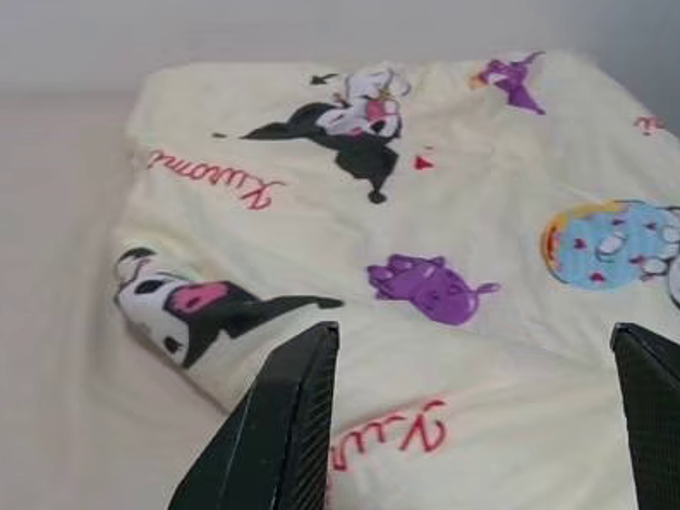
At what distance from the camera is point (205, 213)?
0.673 meters

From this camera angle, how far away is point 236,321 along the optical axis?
0.504 meters

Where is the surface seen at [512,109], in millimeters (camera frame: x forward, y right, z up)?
(849, 213, 181)

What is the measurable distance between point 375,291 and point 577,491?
0.268 m

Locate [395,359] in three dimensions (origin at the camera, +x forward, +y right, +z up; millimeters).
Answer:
(454, 37, -68)

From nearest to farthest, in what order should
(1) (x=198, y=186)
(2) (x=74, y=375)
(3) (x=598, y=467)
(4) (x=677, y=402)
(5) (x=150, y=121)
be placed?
(4) (x=677, y=402) → (3) (x=598, y=467) → (2) (x=74, y=375) → (1) (x=198, y=186) → (5) (x=150, y=121)

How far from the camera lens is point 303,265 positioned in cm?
62.3

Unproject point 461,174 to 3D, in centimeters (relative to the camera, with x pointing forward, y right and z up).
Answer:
(75.6, 13.2, 8.8)

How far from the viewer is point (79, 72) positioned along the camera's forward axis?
3.146 feet

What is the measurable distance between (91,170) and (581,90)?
598mm

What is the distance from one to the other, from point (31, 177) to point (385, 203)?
403 mm

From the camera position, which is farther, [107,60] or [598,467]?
[107,60]

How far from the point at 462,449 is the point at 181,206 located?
385 millimetres

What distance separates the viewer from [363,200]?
714mm

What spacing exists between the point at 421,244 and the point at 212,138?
276mm

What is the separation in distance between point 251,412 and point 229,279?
50.2 centimetres

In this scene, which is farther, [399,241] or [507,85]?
[507,85]

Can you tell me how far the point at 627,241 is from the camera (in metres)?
0.653

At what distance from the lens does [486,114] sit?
2.754 ft

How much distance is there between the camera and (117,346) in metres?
0.608

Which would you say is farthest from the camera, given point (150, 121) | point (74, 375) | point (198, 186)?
point (150, 121)

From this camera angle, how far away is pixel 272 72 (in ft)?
2.895
